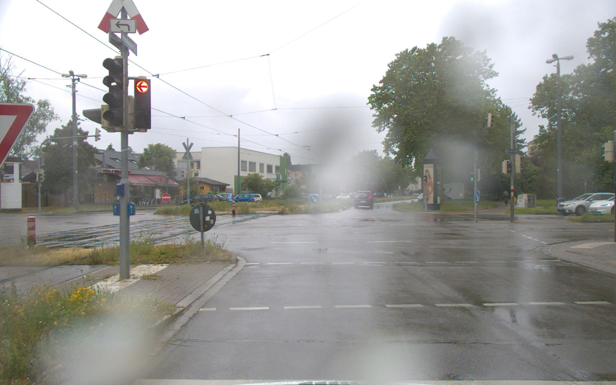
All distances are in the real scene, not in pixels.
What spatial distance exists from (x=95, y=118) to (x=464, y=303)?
6403mm

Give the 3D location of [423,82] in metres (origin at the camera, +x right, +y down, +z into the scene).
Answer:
(10.95, -10.07, 51.41)

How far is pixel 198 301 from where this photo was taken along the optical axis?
7045 mm

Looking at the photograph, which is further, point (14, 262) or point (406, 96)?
point (406, 96)

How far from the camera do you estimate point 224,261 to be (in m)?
10.7

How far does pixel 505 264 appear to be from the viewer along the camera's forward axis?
1109 centimetres

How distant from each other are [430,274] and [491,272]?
4.25ft

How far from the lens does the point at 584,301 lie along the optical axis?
24.0 ft

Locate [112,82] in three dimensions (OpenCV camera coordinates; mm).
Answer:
(-3324, -1683, 8580)

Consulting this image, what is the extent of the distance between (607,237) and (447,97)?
3355 centimetres

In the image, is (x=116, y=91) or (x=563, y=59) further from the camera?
(x=563, y=59)

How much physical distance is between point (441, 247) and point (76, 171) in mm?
36003

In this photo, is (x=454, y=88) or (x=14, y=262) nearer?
(x=14, y=262)

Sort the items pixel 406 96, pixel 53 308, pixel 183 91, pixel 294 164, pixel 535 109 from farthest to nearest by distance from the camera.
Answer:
pixel 406 96 → pixel 535 109 → pixel 294 164 → pixel 183 91 → pixel 53 308

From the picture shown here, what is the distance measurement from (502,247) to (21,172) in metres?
39.2

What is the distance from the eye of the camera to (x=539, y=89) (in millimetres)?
42181

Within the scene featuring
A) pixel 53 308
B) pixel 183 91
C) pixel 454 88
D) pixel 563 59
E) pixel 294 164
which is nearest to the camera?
pixel 53 308

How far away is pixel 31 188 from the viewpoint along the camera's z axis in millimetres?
52043

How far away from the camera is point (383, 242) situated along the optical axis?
15.5 m

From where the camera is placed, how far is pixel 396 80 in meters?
50.5

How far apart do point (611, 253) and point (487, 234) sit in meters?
5.44

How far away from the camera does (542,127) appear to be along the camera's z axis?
4469cm

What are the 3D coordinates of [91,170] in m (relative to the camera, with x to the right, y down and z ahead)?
(-21.95, -1.75, 51.25)
